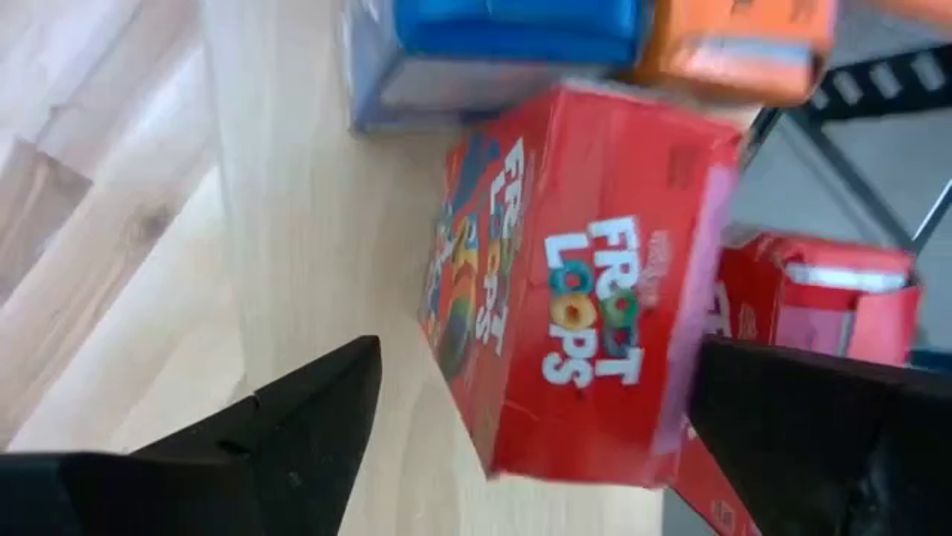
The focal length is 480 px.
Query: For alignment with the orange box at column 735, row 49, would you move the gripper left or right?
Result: Right, no doubt.
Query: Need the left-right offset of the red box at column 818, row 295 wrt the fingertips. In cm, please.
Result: Around 6.4cm to the right.
